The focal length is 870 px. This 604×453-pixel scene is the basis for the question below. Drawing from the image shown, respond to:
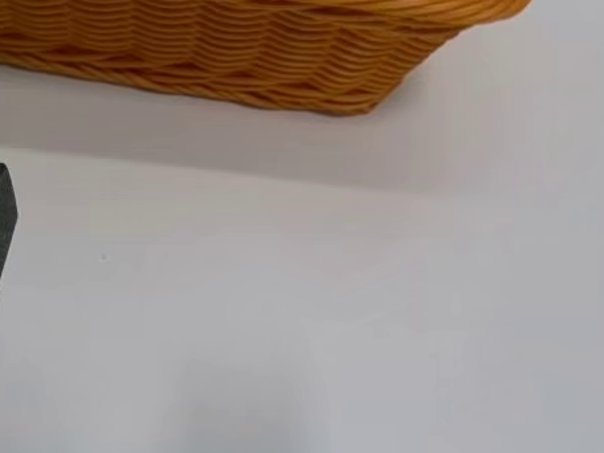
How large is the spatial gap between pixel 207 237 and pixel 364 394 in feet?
0.276

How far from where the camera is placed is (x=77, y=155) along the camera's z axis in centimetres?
34.1

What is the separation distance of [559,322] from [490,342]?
0.034 metres

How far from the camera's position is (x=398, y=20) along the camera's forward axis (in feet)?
1.016

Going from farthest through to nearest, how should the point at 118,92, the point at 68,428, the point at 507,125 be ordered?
the point at 507,125
the point at 118,92
the point at 68,428

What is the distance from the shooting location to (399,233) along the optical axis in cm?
35.1

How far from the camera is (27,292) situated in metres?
0.293

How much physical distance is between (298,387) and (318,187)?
0.098 meters

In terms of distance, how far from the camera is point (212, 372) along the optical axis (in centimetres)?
28.8

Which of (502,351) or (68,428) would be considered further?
(502,351)

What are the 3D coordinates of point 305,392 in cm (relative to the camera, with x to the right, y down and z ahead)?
(0.1, 5.6, 29.1)

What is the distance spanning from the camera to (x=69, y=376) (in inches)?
10.83

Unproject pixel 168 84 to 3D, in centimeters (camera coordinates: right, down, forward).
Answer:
(-5.7, -6.1, 36.9)

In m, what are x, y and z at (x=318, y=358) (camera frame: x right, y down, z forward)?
(0.005, 0.046, 0.301)

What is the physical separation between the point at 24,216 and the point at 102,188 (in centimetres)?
3.3

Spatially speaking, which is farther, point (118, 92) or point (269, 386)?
point (118, 92)

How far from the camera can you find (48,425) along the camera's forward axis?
262 millimetres

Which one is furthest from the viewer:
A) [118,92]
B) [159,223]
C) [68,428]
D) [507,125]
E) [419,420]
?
[507,125]

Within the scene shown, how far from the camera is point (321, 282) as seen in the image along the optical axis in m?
0.325

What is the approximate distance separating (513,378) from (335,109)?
5.50 inches

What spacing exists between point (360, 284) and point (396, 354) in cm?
3.2

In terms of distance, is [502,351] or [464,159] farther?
[464,159]

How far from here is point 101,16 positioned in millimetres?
322
